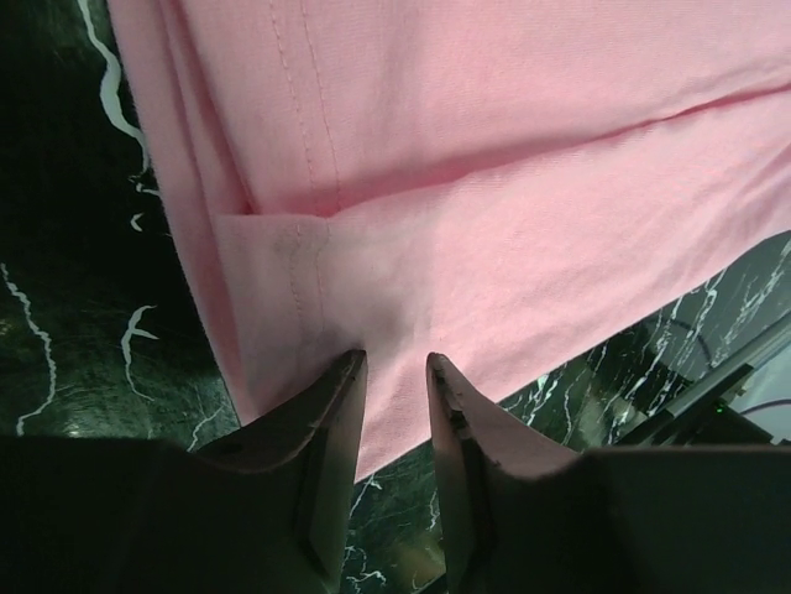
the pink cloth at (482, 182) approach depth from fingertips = 0.028 meters
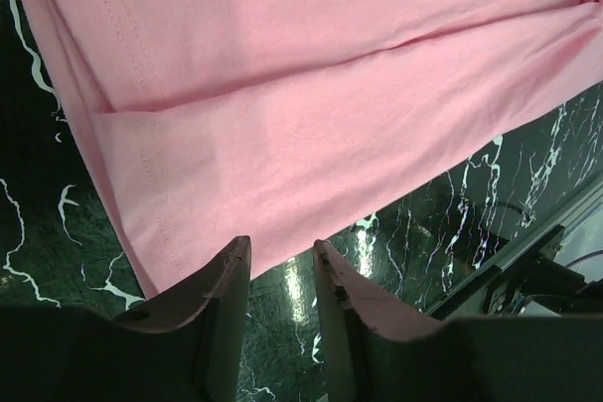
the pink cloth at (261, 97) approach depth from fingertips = 0.066 meters
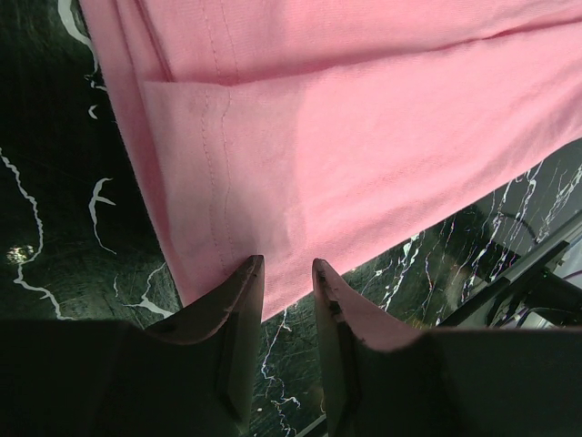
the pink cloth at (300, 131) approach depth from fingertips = 0.024 meters
